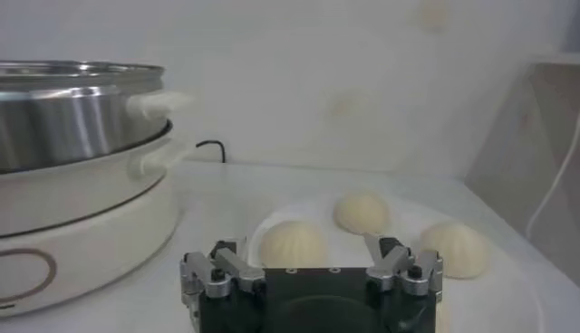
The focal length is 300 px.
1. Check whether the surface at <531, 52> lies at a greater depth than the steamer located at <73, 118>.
Yep.
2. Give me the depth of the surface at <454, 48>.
Roughly 56.3 centimetres.
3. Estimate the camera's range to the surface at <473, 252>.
Roughly 34.4 centimetres.
